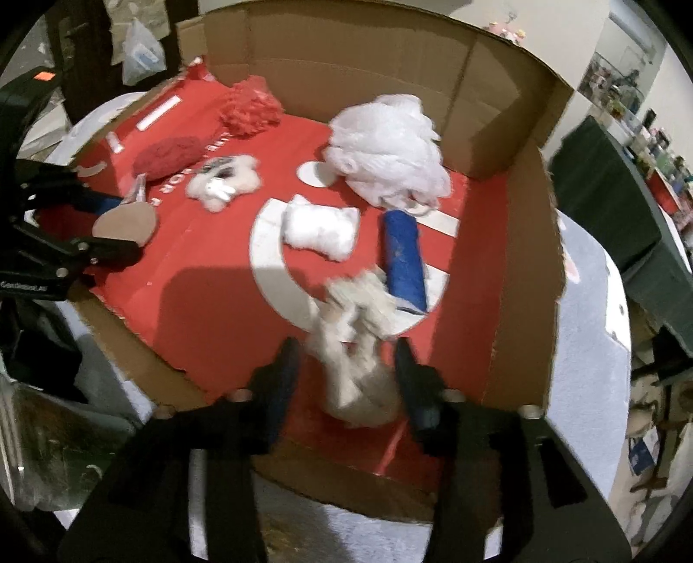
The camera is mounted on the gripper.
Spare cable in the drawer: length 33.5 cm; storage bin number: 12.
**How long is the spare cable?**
The spare cable is 33.5 cm long.

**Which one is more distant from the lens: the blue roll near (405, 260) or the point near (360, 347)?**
the blue roll

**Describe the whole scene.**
An open cardboard box with a red and white bottom sits on a cloth-covered table, holding a blue roll, crumpled white and red plastic, and several soft bundles. Dark gripper fingers reach in from the bottom around a cream-coloured item, and another black gripper is at the left. In the background on the right, a dark-covered table is crowded with bottles and other items.

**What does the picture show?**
It shows robot grippers over an open cardboard box with assorted soft and plastic items scattered on its red bottom.

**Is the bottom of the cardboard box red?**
Yes, it's red.

